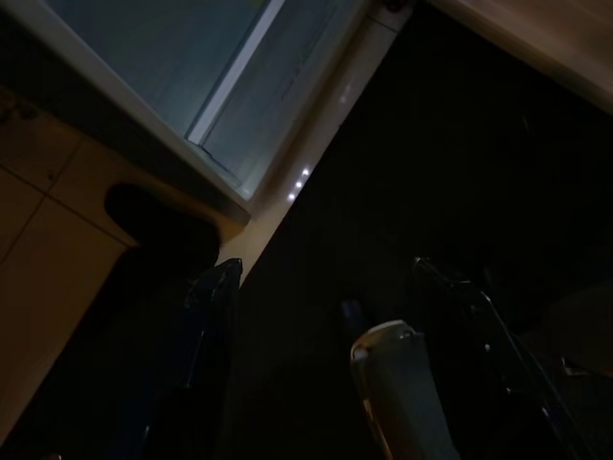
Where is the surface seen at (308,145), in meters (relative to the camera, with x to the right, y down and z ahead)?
(-0.003, -0.159, 0.734)

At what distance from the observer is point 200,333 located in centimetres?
7.2

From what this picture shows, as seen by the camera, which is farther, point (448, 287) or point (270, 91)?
point (270, 91)

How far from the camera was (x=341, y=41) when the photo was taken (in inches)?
26.86

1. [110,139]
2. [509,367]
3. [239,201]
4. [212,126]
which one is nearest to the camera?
[509,367]

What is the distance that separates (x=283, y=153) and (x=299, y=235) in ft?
0.480

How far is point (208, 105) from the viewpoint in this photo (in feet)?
1.417

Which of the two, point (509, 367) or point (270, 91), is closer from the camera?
point (509, 367)

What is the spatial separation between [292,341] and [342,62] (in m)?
0.529

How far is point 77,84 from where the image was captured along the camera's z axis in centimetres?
21.8

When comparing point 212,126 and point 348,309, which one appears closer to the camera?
point 212,126

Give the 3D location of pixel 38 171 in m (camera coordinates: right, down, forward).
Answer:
(-0.511, -0.111, 0.734)

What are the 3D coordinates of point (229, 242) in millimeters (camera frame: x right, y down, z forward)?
(-145, 23, 705)

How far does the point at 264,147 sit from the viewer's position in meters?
0.634

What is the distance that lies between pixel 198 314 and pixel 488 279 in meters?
0.695

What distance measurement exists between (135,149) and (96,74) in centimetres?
9.3

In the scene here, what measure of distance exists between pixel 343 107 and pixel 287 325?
0.414 metres

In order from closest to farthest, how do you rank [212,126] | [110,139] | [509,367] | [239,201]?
[509,367]
[110,139]
[212,126]
[239,201]

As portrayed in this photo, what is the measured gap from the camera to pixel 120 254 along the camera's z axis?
2.297 feet

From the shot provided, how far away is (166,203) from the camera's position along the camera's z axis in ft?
2.288

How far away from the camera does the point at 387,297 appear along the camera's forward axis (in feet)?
2.253

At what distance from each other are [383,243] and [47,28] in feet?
1.939

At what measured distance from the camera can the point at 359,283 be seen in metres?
0.691
